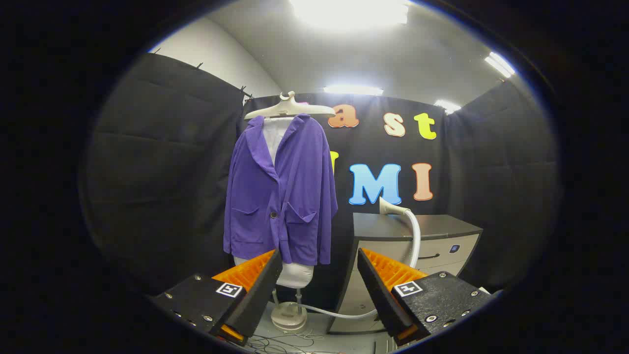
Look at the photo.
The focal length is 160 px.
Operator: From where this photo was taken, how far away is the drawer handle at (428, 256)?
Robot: 36.6 cm.
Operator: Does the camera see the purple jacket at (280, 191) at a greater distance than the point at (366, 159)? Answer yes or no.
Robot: No.
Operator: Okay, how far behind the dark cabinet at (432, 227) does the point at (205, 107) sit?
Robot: 33.8 cm.
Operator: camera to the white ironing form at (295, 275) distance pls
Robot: 44.0 cm.
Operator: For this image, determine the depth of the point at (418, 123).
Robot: 100.3 cm.
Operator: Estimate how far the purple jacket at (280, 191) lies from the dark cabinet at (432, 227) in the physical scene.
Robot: 53.3 cm.
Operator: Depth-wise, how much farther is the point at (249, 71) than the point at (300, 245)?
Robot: 113.0 cm.
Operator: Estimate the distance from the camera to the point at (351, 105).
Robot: 107.2 cm.
